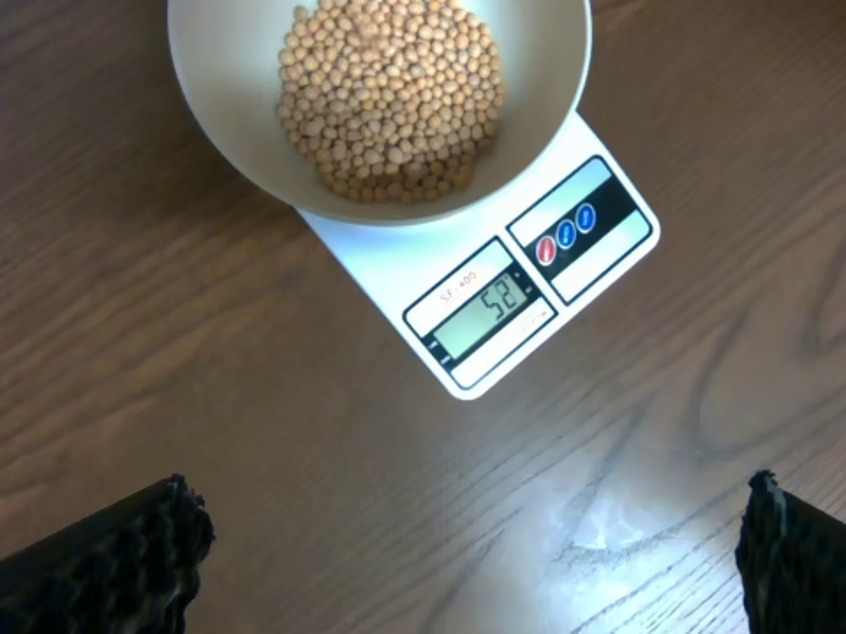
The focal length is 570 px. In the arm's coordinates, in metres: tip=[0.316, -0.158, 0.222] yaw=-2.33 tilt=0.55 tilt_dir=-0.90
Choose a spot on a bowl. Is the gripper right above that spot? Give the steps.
Bowl: at (224, 32)
Where the gripper would land: (440, 412)
Offset right in the picture ≈ -0.100 m
Offset up in the picture ≈ 0.170 m
Picture right, in the arm's axes = (cos(yaw), sin(yaw)) = (cos(-2.33), sin(-2.33)) = (-0.688, -0.725)
Picture up, in the arm's axes = (-sin(yaw), cos(yaw)) = (0.725, -0.688)
Move = offset right · picture right + offset up · picture up = -0.100 · (-0.688, -0.725) + 0.170 · (0.725, -0.688) = (0.192, -0.044) m
Goal = tip + move = (0.316, -0.158) + (0.192, -0.044) = (0.508, -0.202) m
Length of the move = √(0.192² + (-0.044)²) = 0.197 m
Lined up (within 0.02 m)? 0.197 ≥ 0.02, so no
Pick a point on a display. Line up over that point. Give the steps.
Display: at (499, 300)
Where the gripper would land: (440, 412)
Offset right in the picture ≈ 0.030 m
Offset up in the picture ≈ 0.061 m
Picture right, in the arm's axes = (cos(yaw), sin(yaw)) = (cos(-2.33), sin(-2.33)) = (-0.688, -0.725)
Picture up, in the arm's axes = (-sin(yaw), cos(yaw)) = (0.725, -0.688)
Move = offset right · picture right + offset up · picture up = 0.030 · (-0.688, -0.725) + 0.061 · (0.725, -0.688) = (0.024, -0.064) m
Goal = tip + move = (0.316, -0.158) + (0.024, -0.064) = (0.340, -0.222) m
Length of the move = √(0.024² + (-0.064)²) = 0.068 m
Lined up to begin with (within 0.02 m)? 0.068 ≥ 0.02, so no
